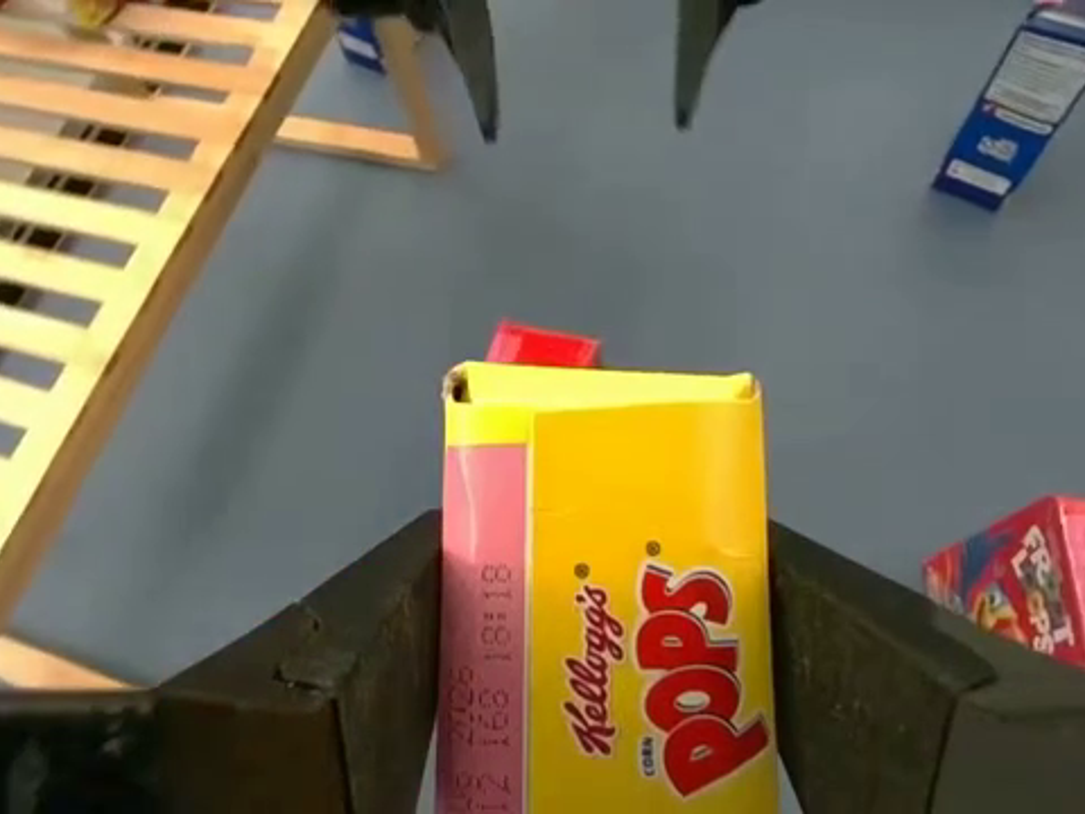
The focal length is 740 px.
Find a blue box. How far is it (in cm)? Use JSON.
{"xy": [1065, 37], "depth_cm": 33.5}
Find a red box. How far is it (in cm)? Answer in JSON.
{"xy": [523, 347], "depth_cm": 29.8}
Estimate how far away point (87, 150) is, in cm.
30.8
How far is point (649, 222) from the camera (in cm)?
46.4
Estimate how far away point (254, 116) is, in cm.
31.0
